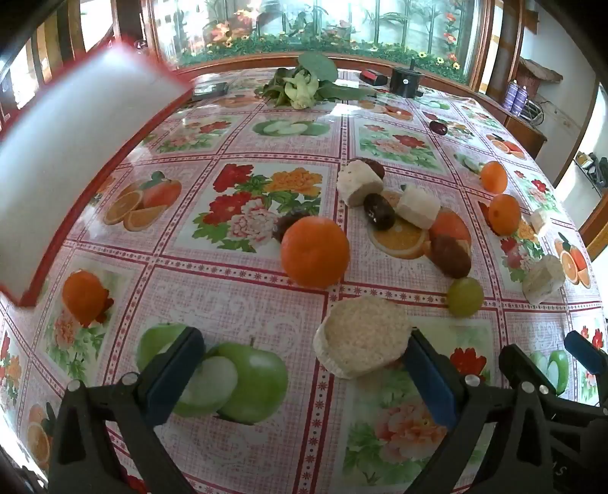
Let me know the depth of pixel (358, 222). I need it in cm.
It's 15.4 centimeters away.
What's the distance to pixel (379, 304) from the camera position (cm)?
Maybe 9.3 centimeters.
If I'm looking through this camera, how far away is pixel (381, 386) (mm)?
I'd say 97 millimeters.
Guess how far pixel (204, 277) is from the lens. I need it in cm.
13.0 centimeters from the camera.
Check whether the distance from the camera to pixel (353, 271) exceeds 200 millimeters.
no
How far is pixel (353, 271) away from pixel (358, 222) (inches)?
I get 1.6 inches.
